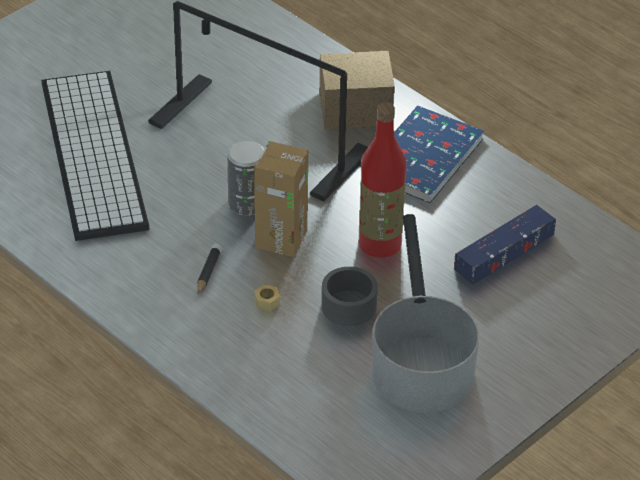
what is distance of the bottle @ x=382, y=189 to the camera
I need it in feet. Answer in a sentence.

The camera sees the bottle @ x=382, y=189 at a depth of 11 ft.

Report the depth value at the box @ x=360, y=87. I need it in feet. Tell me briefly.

The camera depth at the box @ x=360, y=87 is 12 ft.

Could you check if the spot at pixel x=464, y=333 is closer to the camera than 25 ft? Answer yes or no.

yes

